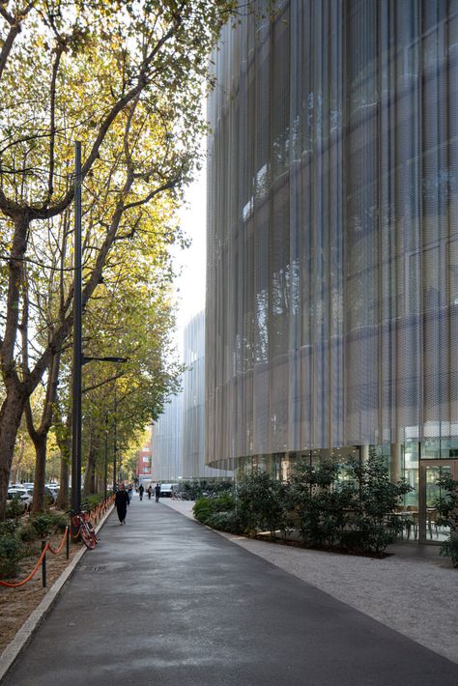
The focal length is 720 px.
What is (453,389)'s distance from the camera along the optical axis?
604 inches

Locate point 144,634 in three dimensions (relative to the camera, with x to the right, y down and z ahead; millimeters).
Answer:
(-950, 3275, 8094)

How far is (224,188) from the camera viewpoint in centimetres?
3052

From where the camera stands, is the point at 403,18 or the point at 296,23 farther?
the point at 296,23

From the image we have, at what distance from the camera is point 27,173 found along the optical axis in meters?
13.9

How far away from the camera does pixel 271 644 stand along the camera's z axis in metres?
7.53

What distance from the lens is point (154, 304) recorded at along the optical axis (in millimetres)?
29375

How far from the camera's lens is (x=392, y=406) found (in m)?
16.7

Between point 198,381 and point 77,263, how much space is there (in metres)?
44.7

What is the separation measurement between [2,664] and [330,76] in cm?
1762

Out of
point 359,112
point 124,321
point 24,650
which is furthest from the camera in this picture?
point 124,321

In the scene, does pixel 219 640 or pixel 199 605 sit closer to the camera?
pixel 219 640

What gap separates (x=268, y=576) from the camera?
12773 mm

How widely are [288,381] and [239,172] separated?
9.74 metres

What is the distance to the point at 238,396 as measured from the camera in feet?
86.9

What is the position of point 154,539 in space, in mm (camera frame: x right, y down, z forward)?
(-2192, 5756, 21078)

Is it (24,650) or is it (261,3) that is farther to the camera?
(261,3)

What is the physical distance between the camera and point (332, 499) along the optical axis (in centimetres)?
1684

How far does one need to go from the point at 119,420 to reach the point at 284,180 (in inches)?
1059

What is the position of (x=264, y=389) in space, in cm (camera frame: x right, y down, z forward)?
(114, 152, 2333)

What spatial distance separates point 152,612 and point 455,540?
6.70 m

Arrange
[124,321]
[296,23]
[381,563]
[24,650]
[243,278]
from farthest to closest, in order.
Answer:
[124,321]
[243,278]
[296,23]
[381,563]
[24,650]

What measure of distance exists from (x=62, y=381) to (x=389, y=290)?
83.6 feet
